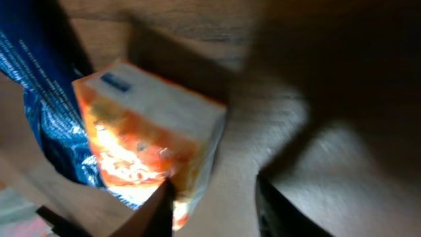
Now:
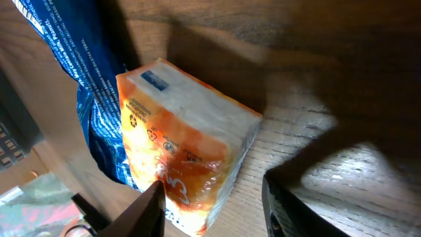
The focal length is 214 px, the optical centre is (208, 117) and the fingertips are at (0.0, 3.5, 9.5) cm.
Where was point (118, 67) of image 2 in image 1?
[65, 67]
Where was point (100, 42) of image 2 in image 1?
[42, 42]
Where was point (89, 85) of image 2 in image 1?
[34, 86]
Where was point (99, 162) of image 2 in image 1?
[58, 167]
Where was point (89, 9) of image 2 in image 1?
[26, 8]
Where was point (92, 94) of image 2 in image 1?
[39, 96]
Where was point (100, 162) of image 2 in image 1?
[59, 167]
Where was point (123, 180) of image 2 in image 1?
[85, 180]
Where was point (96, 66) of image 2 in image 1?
[39, 67]
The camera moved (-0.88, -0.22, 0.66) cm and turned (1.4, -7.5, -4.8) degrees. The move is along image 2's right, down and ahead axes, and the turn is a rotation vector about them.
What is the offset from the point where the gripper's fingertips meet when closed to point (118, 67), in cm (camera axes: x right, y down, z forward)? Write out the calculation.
Same point in image 1: (65, 67)
Lens distortion: small, but the parallax is too slight for a reliable depth
Depth ≈ 10.9 cm
Right of the camera = (x - centre x) * depth / focal length = (118 - 208) * 10.9 / 214 = -4.6 cm
Down from the camera = (y - centre y) * depth / focal length = (67 - 117) * 10.9 / 214 = -2.5 cm
Offset = (right, down, depth) - fingertips = (-4.6, -2.5, 10.9) - (0.0, 3.5, 9.5) = (-4.6, -6.0, 1.4) cm
Is that point where the fingertips would close? no
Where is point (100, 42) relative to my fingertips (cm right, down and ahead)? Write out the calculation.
Same point in image 1: (42, 42)
Lens distortion: small
Corrected for the turn = (42, 42) rotated by (-1.4, 7.5, 4.8) degrees = (90, 43)
Shift in x = 90 - 100 = -10 px
Pixels from centre = 90 - 208 = -118 px
Depth = (focal length * move right - pixels from centre * move ahead) / shift = (214 * (-0.88) - (-118) * 0.66) / (-10) = (-188.32 - (-77.88)) / (-10) = -110.44 / (-10) = 11.0 cm
Right of the camera = (x - centre x) * depth / focal length = (100 - 208) * 11.0 / 214 = -5.6 cm
Down from the camera = (y - centre y) * depth / focal length = (42 - 117) * 11.0 / 214 = -3.9 cm
Offset = (right, down, depth) - fingertips = (-5.6, -3.9, 11.0) - (0.0, 3.5, 9.5) = (-5.6, -7.4, 1.5) cm
Is that point where the fingertips would close? no
